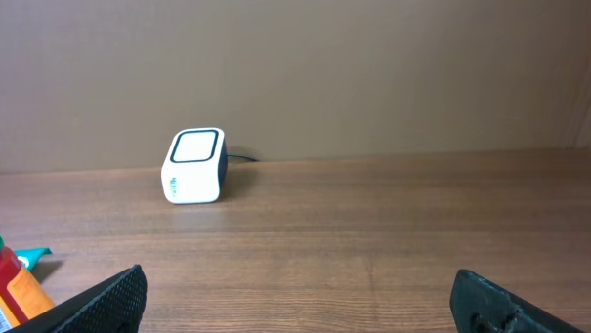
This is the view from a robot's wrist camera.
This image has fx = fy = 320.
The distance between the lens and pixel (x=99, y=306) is 74 millimeters.
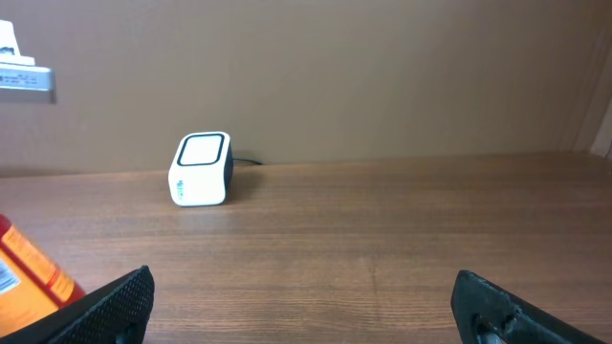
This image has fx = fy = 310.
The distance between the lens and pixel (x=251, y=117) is 609 millimeters.
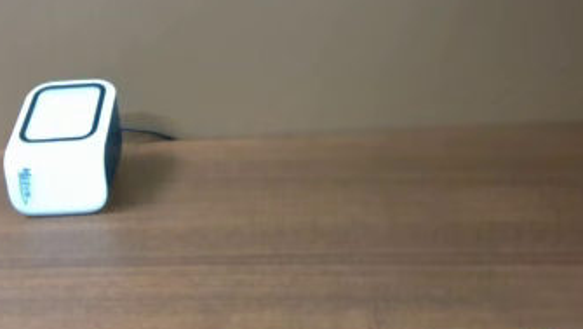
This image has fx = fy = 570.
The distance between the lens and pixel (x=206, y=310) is 385 millimeters.
